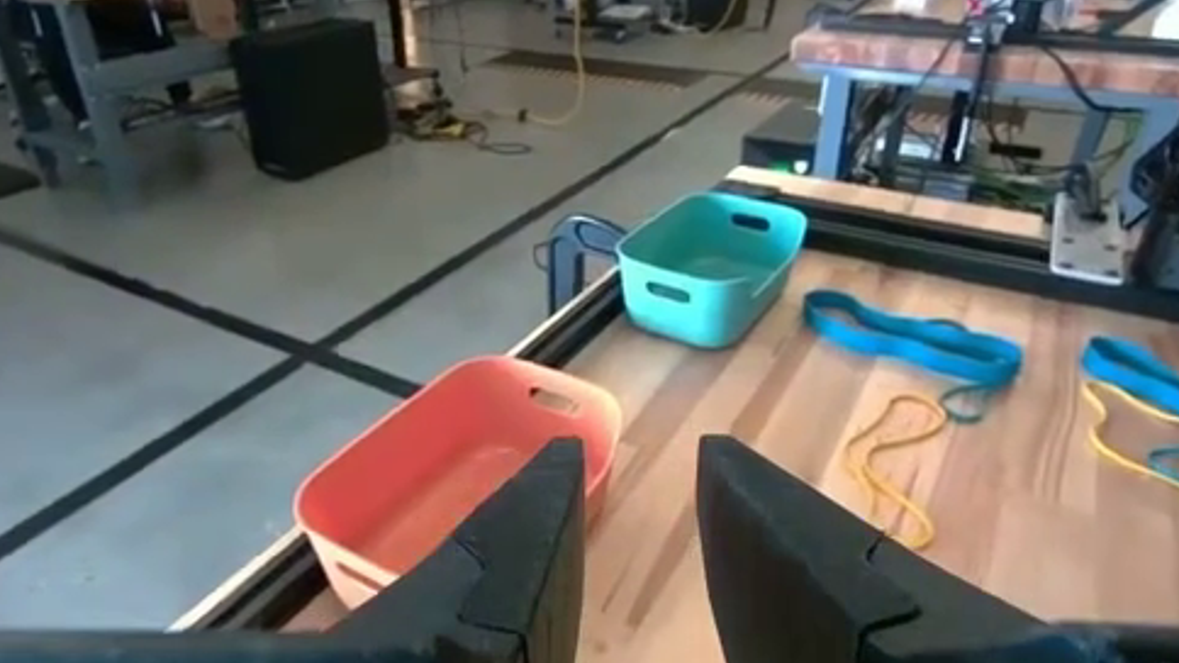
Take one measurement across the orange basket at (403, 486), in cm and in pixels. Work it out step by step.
True span: about 16.1 cm
Opposite edges: (300, 525), (617, 407)
Apparent span = sqrt((617 - 300)^2 + (525 - 407)^2) = 338 px
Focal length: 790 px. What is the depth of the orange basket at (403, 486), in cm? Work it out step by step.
Distance from the camera = focal length * true span / apparent span = 790 * 16.1 / 338 = 37.6 cm
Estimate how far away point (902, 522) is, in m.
0.409
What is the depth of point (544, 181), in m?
3.302
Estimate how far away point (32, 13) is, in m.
2.957
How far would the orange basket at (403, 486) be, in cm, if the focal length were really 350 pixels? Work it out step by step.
Distance from the camera = focal length * true span / apparent span = 350 * 16.1 / 338 = 16.7 cm
